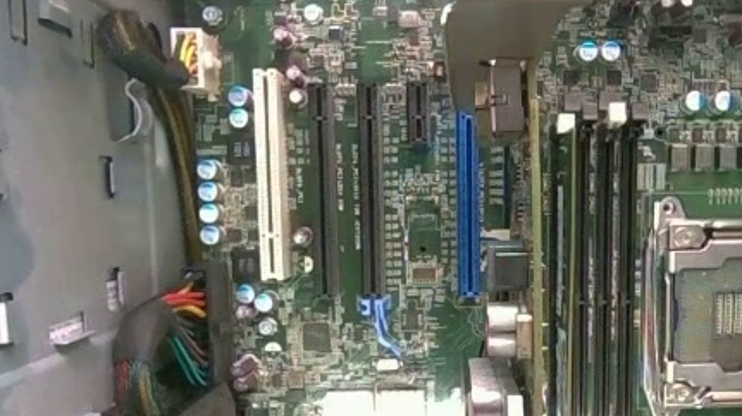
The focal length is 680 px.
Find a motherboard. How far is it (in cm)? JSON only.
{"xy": [352, 195], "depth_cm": 29.0}
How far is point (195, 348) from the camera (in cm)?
26.6
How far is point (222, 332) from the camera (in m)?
0.28
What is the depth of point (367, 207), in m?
0.29
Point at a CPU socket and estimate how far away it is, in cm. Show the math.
Position in the image: (730, 282)
Opposite edges: (729, 219), (729, 406)
Size in pixels = 406 - 219 = 187 px
True size ≈ 8.3 cm
Depth = focal length × true size / size in pixels = 680 × 8.3 / 187 = 30.2 cm
